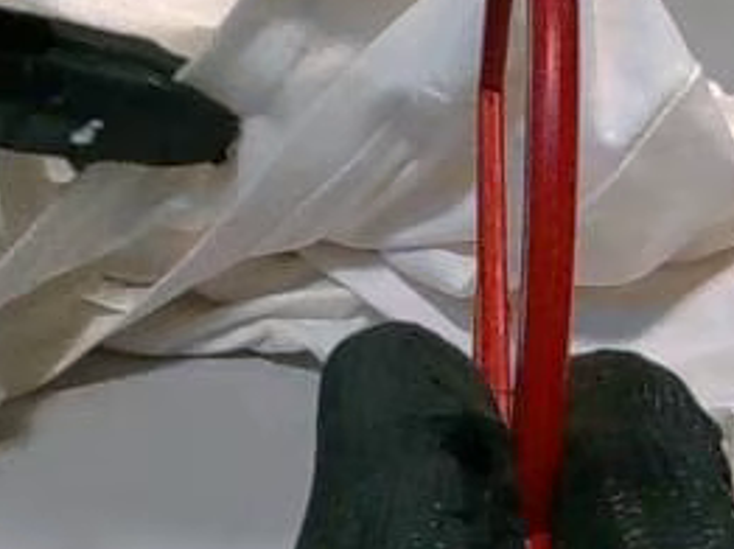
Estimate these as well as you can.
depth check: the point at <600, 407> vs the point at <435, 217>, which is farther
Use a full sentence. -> Comparing the point at <435, 217> and the point at <600, 407>, the more distant object is the point at <435, 217>.
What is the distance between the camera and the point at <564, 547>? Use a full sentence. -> The estimated depth of the point at <564, 547> from the camera is 0.071 metres.
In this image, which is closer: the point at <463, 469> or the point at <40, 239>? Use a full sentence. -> Between the point at <463, 469> and the point at <40, 239>, the lens is nearest to the point at <463, 469>.
